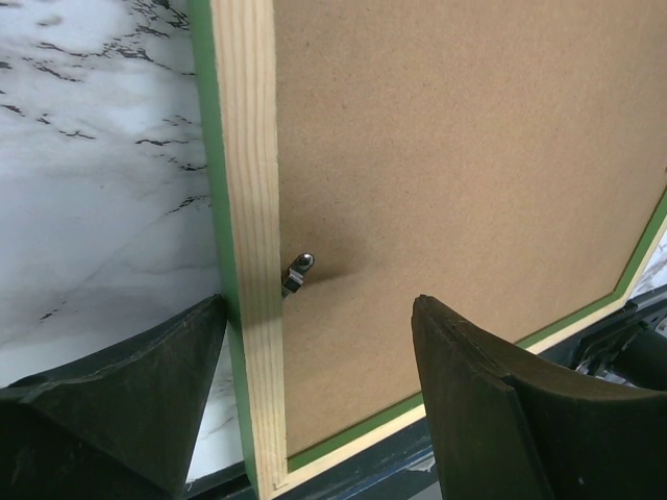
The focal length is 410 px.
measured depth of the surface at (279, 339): 15.0 centimeters
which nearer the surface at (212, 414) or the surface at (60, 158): the surface at (60, 158)
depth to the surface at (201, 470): 19.5 centimeters
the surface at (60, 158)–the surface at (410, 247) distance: 13.0 centimeters
